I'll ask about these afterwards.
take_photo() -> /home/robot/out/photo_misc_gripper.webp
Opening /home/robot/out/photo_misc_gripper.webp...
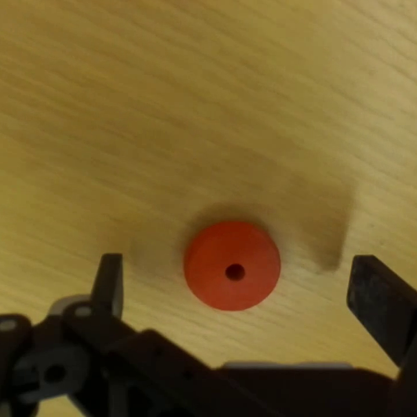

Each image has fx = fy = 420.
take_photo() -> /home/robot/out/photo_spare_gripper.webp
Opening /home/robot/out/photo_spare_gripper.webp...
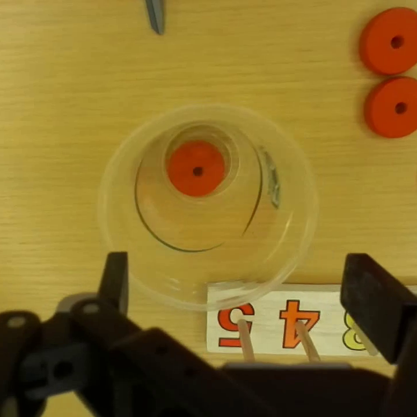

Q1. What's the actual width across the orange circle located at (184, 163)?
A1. 0.035 metres

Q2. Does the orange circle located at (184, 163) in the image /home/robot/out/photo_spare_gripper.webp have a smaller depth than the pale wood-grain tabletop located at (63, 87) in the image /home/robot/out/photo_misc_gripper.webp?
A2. no

